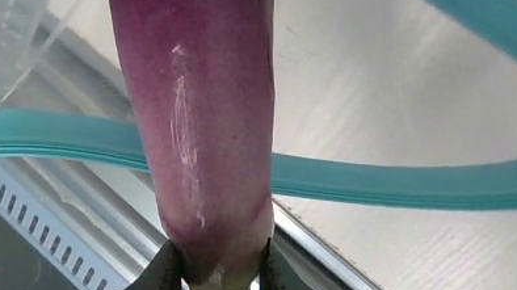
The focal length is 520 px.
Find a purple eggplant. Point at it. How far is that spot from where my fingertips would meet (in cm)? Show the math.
Where the fingertips would meet: pixel (219, 262), depth ≈ 14.9 cm
Purple eggplant: pixel (198, 57), depth ≈ 10.8 cm
Ahead = object depth − fingertip depth = 10.8 − 14.9 = -4.1 cm
Right of the fingertips ≈ -0.4 cm
Down from the fingertips ≈ -4.8 cm
Distance = √(ahead² + right² + down²) = √((-4.1)² + (-0.4)² + (-4.8)²) = 6.3 cm
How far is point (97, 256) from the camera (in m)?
0.344
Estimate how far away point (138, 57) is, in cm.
11.2
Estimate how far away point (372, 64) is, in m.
0.224
